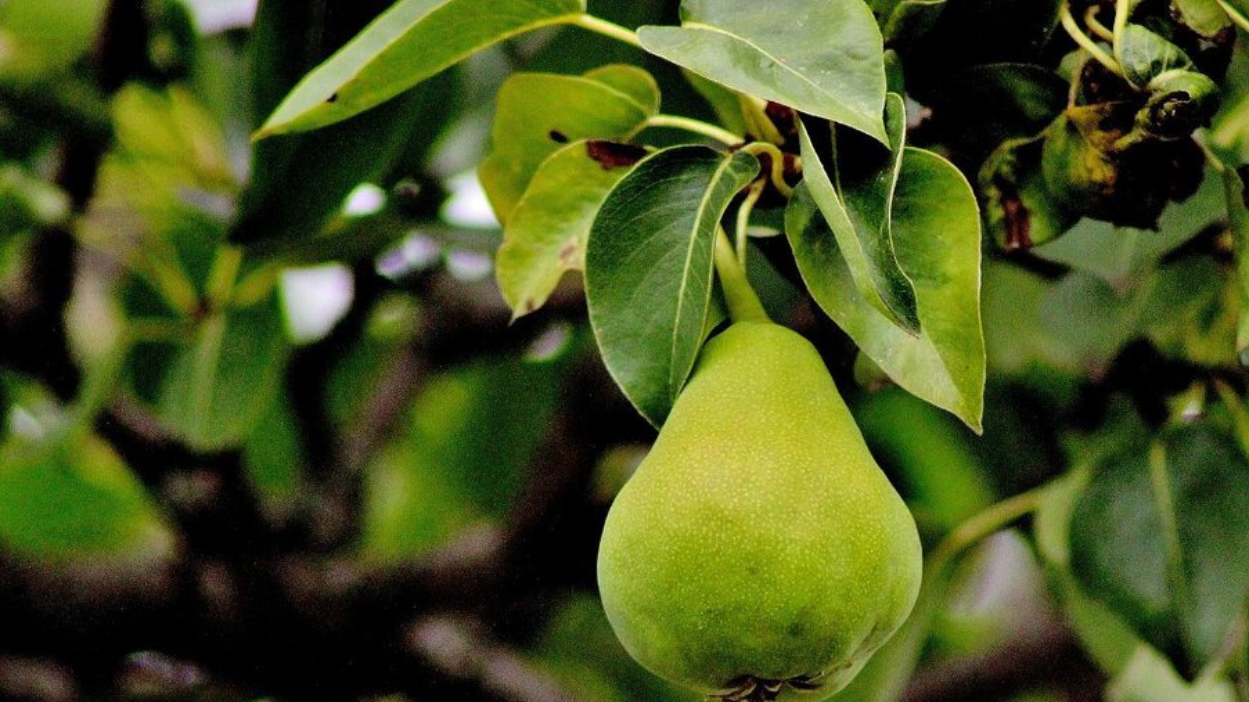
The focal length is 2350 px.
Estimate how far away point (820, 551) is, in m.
0.477
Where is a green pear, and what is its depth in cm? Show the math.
Pixel: (758, 532)
Edges: (753, 701), (763, 323)
Apparent size = √((763 - 753)² + (701 - 323)²) = 378 px
Physical size ≈ 7.8 cm
Depth = focal length · physical size / apparent size = 2350 · 7.8 / 378 = 48.5 cm
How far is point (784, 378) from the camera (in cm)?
50.1
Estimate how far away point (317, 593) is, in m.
0.758
